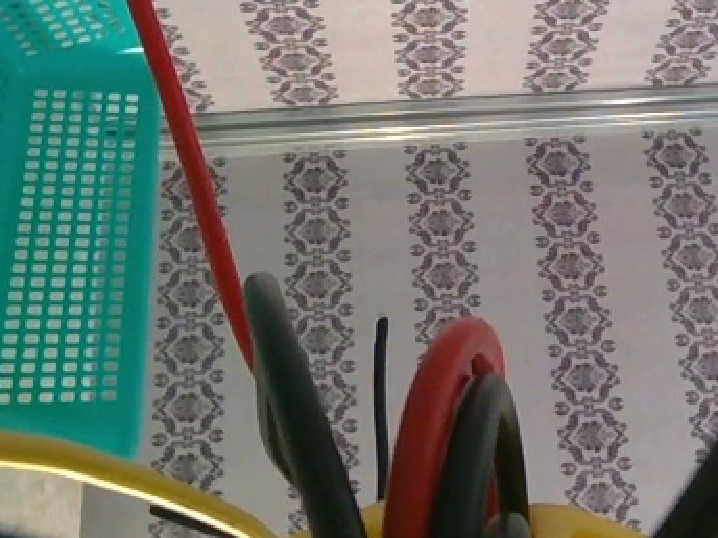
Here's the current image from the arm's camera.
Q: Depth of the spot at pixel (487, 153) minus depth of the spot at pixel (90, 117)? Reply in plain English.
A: It's 22.4 centimeters farther away.
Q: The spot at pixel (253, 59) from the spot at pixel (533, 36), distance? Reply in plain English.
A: I'd say 27.6 centimeters.
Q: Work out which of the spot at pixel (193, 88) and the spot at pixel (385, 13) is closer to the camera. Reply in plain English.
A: The closer one is the spot at pixel (385, 13).
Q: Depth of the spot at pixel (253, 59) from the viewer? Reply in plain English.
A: It's about 82.1 centimeters away.
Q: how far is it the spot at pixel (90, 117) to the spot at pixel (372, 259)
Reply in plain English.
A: That's roughly 32.3 centimeters.
